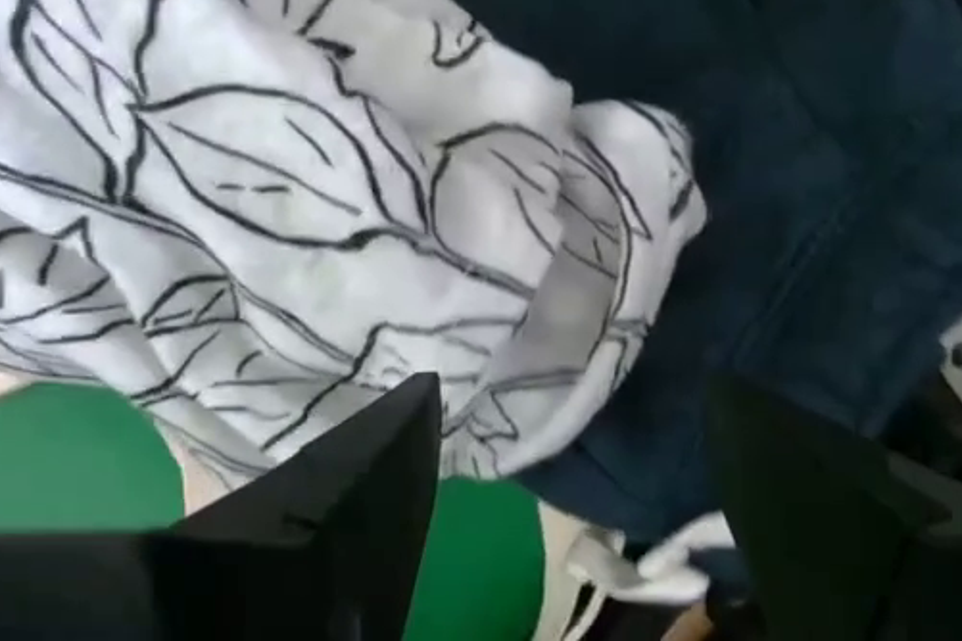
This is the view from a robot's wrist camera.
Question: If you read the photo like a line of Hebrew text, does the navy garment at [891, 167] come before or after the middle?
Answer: Before

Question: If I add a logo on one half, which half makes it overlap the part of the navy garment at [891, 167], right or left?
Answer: Right

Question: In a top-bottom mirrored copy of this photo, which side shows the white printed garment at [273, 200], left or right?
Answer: Left

